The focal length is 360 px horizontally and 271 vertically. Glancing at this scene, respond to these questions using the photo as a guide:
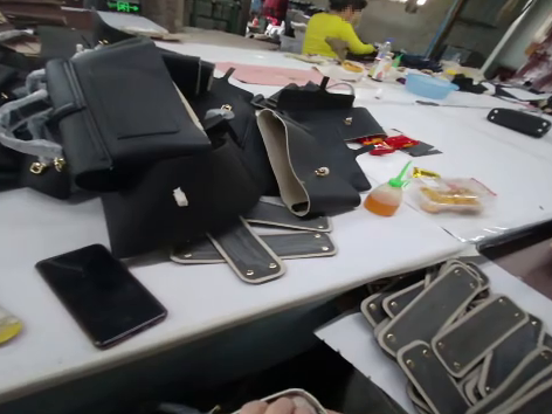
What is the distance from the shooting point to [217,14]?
3374 millimetres

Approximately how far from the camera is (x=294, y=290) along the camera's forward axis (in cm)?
47.8

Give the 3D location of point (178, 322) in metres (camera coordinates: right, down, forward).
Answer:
(-0.104, 0.166, 0.410)

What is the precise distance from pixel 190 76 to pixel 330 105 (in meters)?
0.505

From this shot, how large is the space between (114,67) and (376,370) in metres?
0.628

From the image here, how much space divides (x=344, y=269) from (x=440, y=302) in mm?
177

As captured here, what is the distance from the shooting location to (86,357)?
37.2 centimetres

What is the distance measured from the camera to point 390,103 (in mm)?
1415

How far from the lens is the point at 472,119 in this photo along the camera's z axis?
1484mm

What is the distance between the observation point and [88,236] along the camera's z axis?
49.1cm

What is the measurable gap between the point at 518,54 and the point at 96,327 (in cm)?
775.2

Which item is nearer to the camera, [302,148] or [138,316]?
[138,316]

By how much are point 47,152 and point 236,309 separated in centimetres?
32.1

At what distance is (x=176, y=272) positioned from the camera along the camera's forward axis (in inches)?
18.59

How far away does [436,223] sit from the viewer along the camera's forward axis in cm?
69.1

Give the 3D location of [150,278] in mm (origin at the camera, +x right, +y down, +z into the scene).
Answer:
(-150, 114, 457)

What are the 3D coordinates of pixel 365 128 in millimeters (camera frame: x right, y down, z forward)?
(252, -291, 980)

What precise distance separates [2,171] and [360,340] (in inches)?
23.75

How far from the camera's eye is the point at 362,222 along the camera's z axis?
64.5 centimetres
